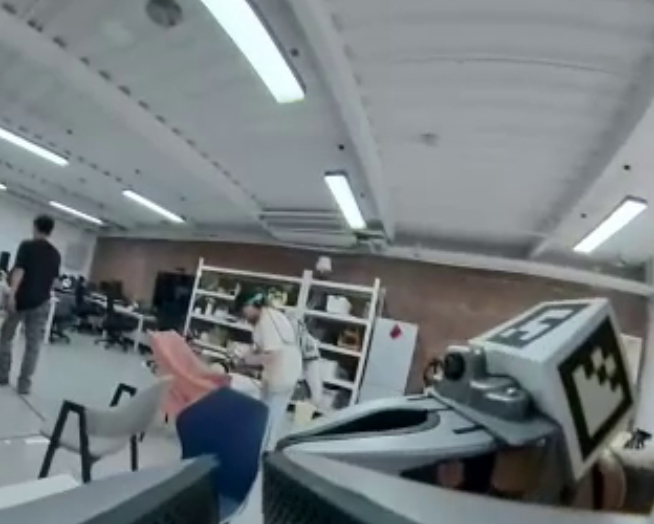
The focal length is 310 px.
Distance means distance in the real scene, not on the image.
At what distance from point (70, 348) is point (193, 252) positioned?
257.4cm

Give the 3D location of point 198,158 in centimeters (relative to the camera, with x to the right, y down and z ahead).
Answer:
(-144.9, -126.3, 347.0)

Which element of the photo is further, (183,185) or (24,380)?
(183,185)

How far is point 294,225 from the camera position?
15.664 ft

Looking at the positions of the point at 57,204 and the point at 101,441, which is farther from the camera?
the point at 57,204

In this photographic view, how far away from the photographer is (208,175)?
369.0 centimetres

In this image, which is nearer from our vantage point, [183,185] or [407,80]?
[407,80]

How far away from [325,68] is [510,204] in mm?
2654

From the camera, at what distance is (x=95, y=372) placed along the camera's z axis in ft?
9.77

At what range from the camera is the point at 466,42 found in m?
1.84

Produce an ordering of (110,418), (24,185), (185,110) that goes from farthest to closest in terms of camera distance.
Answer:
(24,185), (185,110), (110,418)

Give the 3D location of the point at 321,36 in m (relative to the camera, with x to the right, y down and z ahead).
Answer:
(0.035, -1.296, 1.701)

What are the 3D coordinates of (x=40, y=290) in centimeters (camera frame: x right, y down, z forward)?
(-237.5, 18.2, 196.5)

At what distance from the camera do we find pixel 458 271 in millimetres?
4579

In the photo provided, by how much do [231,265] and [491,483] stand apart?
5.19m

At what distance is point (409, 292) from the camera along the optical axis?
4615 mm

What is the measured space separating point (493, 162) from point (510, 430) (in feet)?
10.98

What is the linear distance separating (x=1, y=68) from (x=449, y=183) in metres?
4.63

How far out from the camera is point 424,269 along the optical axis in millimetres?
4682

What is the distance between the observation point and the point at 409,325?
4103mm

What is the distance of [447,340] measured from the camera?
4.29m

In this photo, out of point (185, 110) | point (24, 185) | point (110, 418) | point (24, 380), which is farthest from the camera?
point (24, 185)

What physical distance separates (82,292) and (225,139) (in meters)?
3.54
